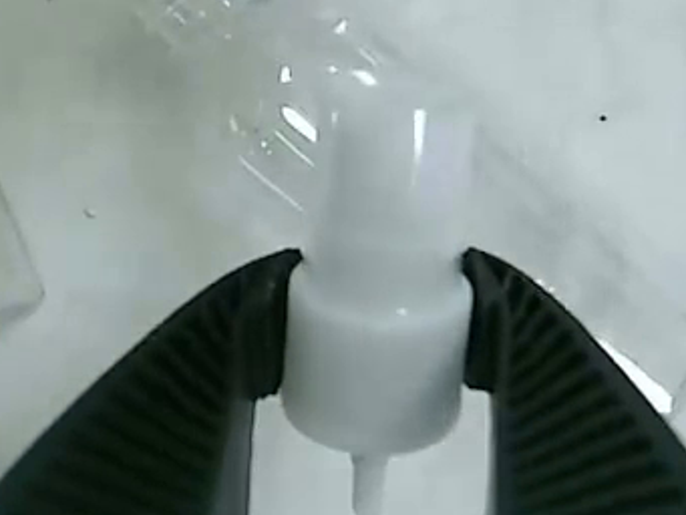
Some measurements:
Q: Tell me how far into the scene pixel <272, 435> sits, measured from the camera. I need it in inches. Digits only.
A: 7.6
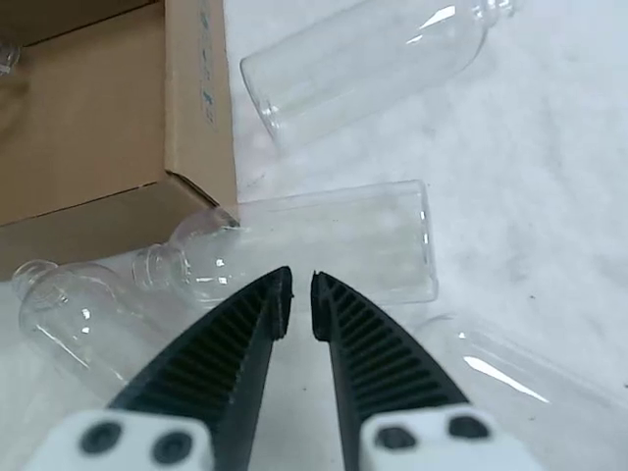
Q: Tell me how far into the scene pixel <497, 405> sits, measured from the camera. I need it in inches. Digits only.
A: 6.7
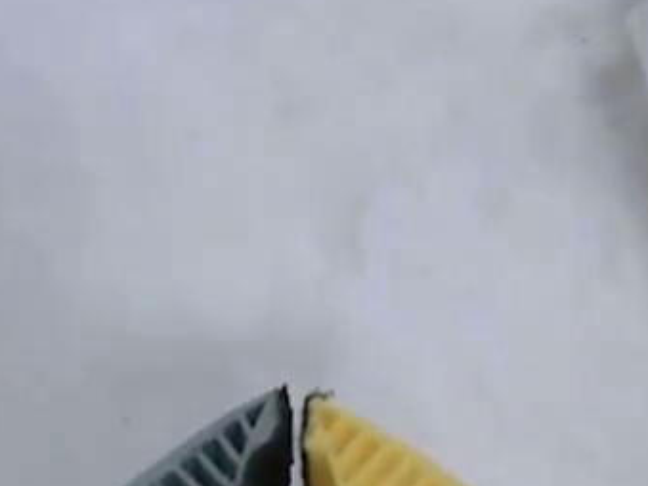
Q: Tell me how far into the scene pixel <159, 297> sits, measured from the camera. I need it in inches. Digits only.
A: 6.7
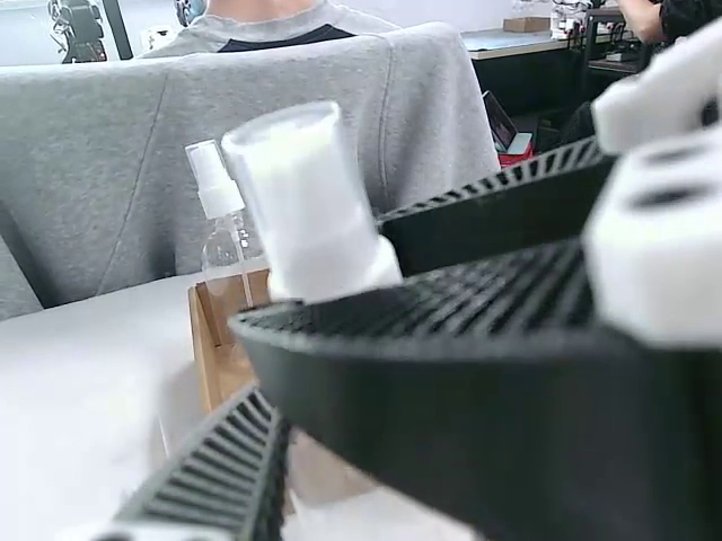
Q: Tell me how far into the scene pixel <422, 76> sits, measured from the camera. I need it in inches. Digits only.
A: 19.7
